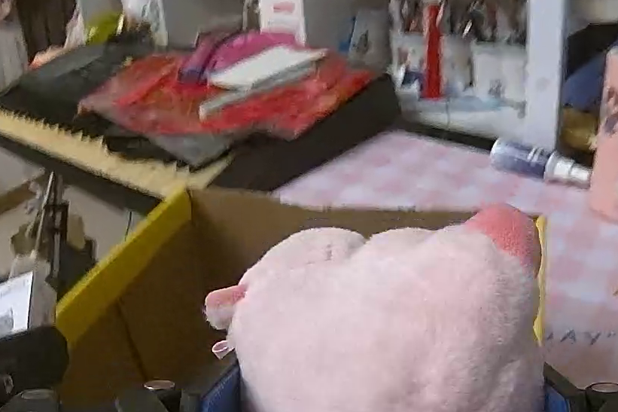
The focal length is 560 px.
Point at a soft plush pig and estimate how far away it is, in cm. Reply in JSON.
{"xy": [394, 359], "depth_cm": 10.0}
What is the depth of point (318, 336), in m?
0.109
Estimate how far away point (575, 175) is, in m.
0.589
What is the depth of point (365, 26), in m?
0.887
